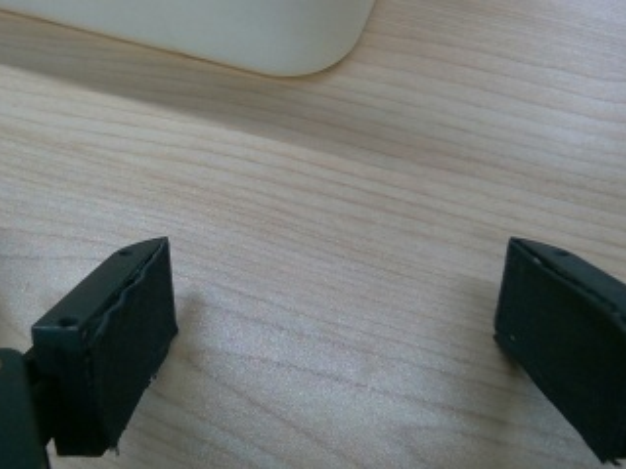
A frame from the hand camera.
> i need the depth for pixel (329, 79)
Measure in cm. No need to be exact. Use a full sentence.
Pixel (329, 79) has a depth from the camera of 14 cm.
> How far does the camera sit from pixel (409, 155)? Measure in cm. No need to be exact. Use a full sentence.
Pixel (409, 155) is at a depth of 13 cm.
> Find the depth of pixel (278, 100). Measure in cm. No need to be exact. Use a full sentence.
In camera coordinates, pixel (278, 100) has a depth of 14 cm.
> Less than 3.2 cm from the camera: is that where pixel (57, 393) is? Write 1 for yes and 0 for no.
0
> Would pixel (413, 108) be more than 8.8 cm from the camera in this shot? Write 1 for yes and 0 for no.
1
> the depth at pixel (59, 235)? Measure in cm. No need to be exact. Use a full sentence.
The camera sees pixel (59, 235) at a depth of 11 cm.
